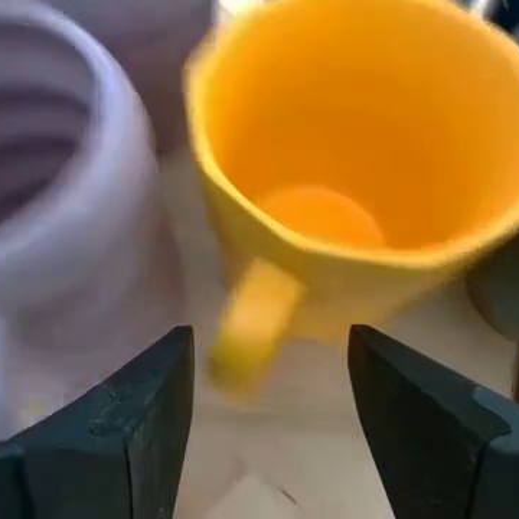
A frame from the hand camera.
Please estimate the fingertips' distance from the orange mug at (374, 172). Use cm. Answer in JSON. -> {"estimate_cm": 9.5}
